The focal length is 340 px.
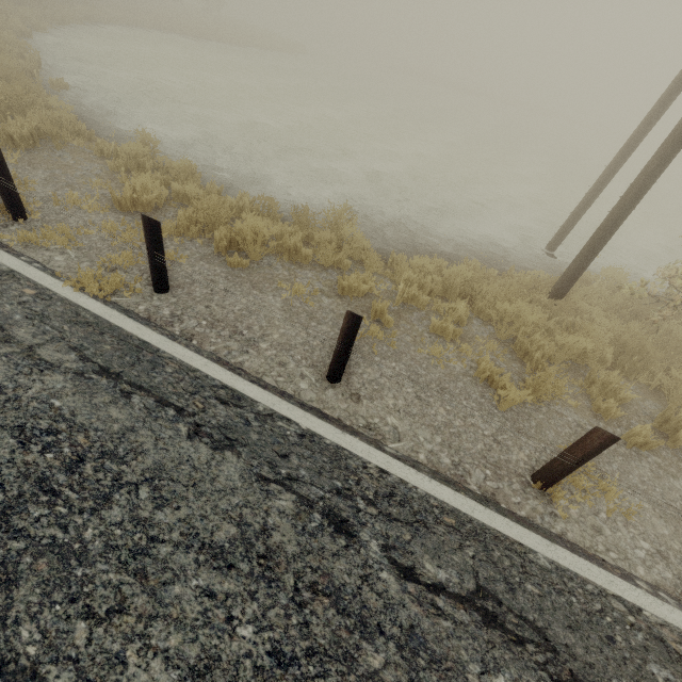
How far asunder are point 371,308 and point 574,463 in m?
3.18

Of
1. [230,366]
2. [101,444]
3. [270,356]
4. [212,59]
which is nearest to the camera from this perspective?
[101,444]

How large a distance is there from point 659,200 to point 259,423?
3073 centimetres

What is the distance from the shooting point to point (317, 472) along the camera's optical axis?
3002 mm

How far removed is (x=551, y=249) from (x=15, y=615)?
11.7m

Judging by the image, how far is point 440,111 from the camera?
3034cm

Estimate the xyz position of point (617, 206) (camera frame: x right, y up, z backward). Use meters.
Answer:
(4.62, 2.25, -5.70)

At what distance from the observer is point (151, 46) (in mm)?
19844

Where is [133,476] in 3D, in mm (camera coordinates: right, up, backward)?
(-1584, -1038, -2605)

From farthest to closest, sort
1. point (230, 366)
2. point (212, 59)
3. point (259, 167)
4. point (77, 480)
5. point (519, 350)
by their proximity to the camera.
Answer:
1. point (212, 59)
2. point (259, 167)
3. point (519, 350)
4. point (230, 366)
5. point (77, 480)

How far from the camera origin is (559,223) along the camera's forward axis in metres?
12.5

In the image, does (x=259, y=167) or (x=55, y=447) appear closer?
(x=55, y=447)

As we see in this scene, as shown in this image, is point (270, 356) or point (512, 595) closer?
point (512, 595)

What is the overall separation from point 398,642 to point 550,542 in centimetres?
172

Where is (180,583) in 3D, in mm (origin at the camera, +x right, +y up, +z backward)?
(-1035, -1565, -2201)

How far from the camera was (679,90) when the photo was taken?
251 inches

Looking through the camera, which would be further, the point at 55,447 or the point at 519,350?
the point at 519,350

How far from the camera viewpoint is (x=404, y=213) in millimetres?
9367

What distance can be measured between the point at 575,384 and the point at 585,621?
10.8 feet

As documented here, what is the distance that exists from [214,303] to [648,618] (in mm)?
5334

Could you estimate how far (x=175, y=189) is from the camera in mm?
6230

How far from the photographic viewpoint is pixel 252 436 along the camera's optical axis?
3109 millimetres

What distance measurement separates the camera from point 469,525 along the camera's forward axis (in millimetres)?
2984
